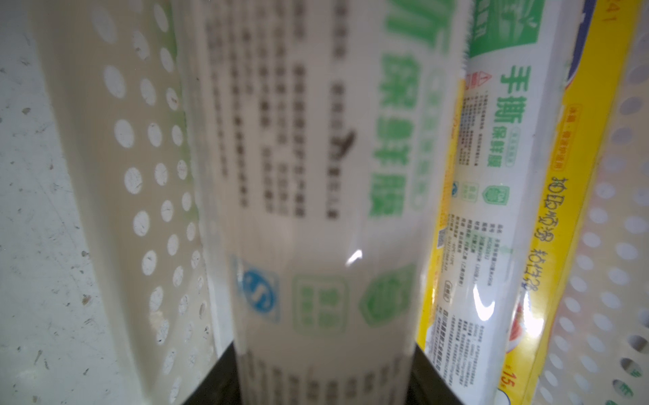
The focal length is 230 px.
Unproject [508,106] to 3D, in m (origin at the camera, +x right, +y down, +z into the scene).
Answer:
(0.088, -0.042, 0.108)

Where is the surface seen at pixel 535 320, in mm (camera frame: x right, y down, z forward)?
(141, 74, 151)

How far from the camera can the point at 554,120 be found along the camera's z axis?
0.11 metres

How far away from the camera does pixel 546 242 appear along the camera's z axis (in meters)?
0.14

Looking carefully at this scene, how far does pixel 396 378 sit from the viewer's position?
61 mm

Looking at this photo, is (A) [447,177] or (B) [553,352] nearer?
(A) [447,177]

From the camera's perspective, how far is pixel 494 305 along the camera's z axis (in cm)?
13.2

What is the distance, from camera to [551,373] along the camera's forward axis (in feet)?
0.54

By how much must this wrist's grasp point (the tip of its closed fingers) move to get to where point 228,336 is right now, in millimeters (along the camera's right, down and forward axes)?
(-60, 29, 47)

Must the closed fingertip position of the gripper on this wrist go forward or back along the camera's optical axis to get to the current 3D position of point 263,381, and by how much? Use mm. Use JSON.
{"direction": "back", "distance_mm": 40}

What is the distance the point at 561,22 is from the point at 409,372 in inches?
5.82

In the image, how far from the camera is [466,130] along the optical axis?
0.385 feet

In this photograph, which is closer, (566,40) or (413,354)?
(413,354)

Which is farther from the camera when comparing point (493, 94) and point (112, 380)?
point (112, 380)

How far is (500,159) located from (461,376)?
130 millimetres

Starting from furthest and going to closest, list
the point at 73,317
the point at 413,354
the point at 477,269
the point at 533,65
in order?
1. the point at 73,317
2. the point at 477,269
3. the point at 533,65
4. the point at 413,354

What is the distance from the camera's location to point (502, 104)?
0.11 metres

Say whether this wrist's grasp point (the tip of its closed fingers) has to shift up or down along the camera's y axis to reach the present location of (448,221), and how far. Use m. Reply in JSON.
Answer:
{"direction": "up", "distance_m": 0.040}

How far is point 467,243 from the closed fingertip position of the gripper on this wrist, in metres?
0.09

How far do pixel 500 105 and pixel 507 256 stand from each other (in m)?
0.07

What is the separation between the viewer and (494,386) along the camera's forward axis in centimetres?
15.0

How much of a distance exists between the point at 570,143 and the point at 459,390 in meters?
0.15

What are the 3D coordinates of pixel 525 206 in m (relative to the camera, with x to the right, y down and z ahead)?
(0.107, 0.002, 0.120)

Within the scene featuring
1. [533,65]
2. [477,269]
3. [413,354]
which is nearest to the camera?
[413,354]

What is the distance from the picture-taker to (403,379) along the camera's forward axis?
64 mm

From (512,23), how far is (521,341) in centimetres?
18.1

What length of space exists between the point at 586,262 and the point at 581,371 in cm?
6.9
